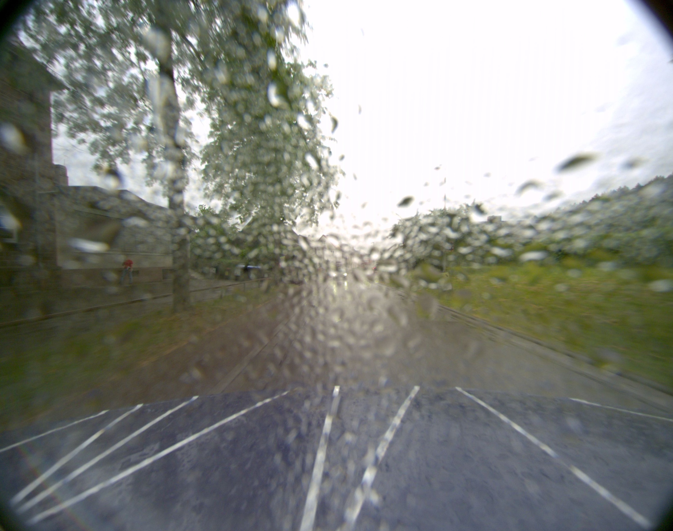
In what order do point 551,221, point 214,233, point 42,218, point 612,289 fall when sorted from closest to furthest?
1. point 612,289
2. point 42,218
3. point 214,233
4. point 551,221

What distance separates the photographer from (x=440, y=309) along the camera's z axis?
938 cm

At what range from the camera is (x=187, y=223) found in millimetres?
19936

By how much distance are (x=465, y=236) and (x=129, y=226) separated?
21.1 m

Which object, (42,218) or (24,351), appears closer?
(24,351)

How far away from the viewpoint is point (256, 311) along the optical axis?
8.72m

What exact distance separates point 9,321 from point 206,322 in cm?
547

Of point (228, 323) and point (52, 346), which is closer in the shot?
point (52, 346)

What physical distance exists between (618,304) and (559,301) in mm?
1188

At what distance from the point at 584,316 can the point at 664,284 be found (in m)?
3.16

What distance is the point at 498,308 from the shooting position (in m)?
8.13

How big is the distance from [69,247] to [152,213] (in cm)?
498

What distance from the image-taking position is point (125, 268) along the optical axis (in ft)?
45.8

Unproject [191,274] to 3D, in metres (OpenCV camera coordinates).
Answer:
(-12.83, 0.57, 20.73)

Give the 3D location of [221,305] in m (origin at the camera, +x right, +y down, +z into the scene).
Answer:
(-4.38, 1.43, 8.93)

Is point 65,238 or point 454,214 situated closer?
point 65,238

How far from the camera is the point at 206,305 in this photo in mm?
8658

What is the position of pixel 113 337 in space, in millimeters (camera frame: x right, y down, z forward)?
(-4740, 1467, 4987)

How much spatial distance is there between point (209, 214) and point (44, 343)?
33.2m

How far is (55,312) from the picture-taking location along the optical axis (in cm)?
753

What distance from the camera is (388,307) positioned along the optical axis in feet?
32.3

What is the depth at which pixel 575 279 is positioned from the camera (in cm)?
893

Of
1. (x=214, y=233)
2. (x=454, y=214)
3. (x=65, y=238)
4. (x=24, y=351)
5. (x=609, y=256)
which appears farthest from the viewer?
(x=214, y=233)
